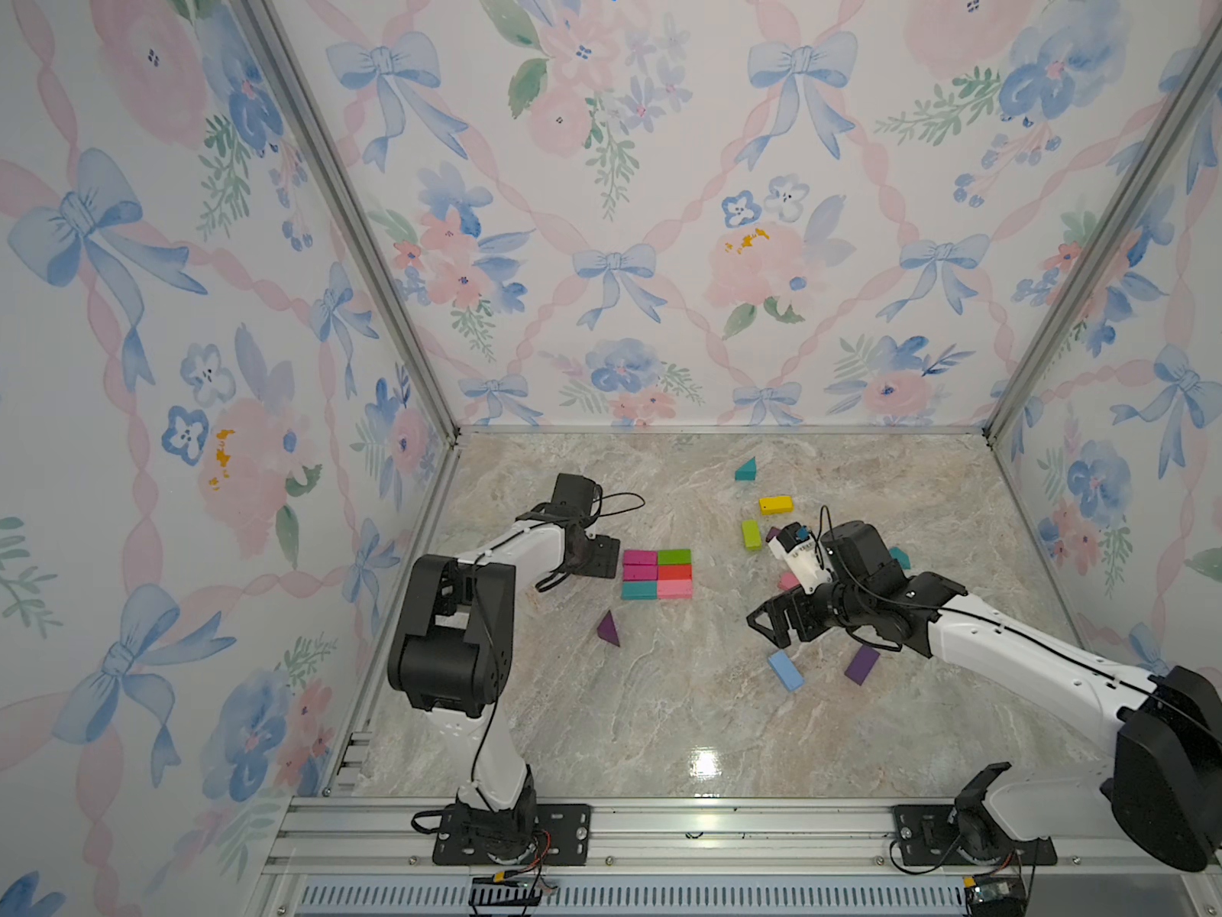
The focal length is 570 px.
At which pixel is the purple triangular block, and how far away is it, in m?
(606, 630), 0.923 m
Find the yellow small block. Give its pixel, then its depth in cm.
(769, 507), 109.8 cm
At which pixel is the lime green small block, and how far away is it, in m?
(751, 530), 1.063 m
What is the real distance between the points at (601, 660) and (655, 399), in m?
0.557
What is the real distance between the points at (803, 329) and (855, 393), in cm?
20.8
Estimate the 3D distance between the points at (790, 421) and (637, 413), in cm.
33.8
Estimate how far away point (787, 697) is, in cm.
87.8
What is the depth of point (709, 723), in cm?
85.4
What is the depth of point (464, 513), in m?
1.100
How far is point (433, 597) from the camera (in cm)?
51.8
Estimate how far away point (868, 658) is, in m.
0.914
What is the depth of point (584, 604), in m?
0.975
